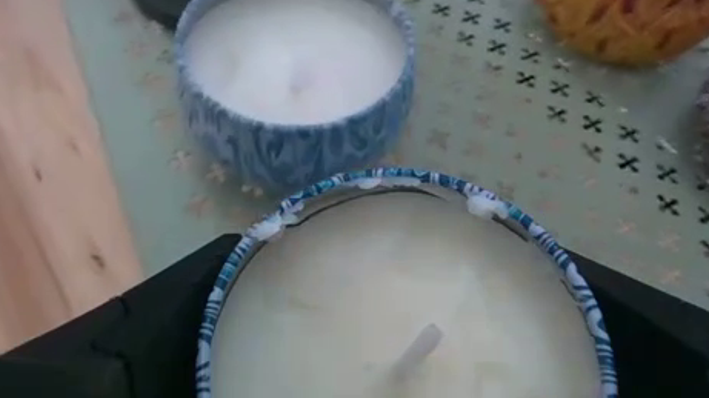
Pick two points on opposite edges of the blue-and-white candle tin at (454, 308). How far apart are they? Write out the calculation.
Real size ≈ 5.5 cm
Opposite edges: (206, 308), (597, 308)
Size in pixels = 597 - 206 = 391 px
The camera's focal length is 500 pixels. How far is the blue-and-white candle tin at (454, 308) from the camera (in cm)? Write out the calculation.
Distance from the camera = focal length · real size / size in pixels = 500 · 5.5 / 391 = 7.0 cm
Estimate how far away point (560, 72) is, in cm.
16.8
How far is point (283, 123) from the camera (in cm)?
11.8
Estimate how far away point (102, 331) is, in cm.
6.4
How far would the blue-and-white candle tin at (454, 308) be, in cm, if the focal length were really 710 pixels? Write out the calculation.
Distance from the camera = focal length · real size / size in pixels = 710 · 5.5 / 391 = 10.0 cm
